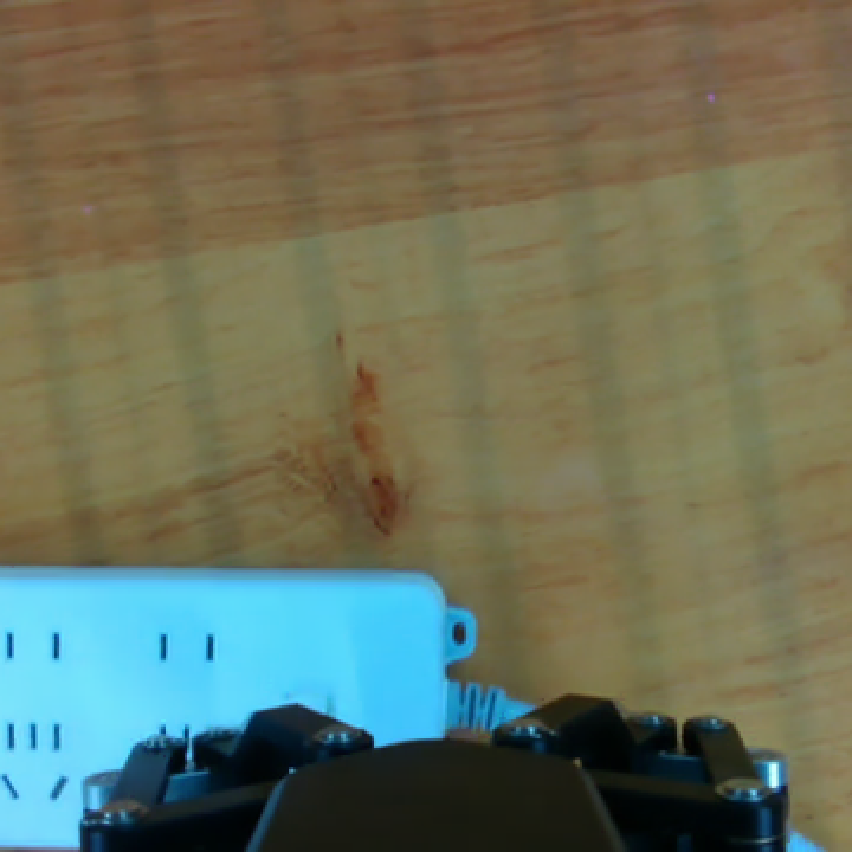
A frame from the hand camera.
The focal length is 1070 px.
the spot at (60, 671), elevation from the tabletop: 2.9 centimeters
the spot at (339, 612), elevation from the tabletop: 2.7 centimeters
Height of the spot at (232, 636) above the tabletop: 2.8 centimeters
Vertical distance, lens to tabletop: 31.8 centimeters
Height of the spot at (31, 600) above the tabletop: 2.8 centimeters
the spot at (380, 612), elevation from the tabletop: 2.6 centimeters
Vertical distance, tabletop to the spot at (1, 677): 2.9 centimeters
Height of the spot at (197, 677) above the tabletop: 2.9 centimeters
